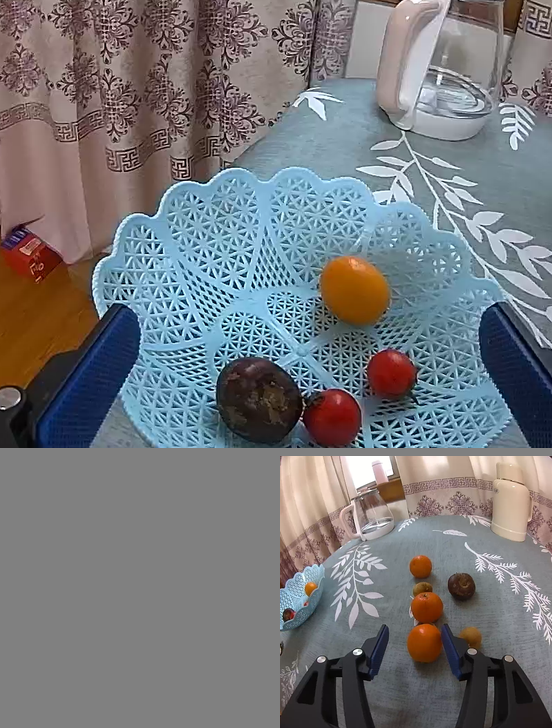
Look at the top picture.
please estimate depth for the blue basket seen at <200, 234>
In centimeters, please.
25.7 centimetres.
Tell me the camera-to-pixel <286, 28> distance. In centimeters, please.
62.1 centimetres.
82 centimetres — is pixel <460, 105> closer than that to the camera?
Yes.
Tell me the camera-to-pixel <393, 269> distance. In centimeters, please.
27.0 centimetres.
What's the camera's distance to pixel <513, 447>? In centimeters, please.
18.7 centimetres.
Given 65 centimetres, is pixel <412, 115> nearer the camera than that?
Yes.
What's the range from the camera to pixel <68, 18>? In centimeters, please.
76.4 centimetres.
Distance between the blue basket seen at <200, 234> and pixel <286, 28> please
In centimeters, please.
48.4 centimetres.
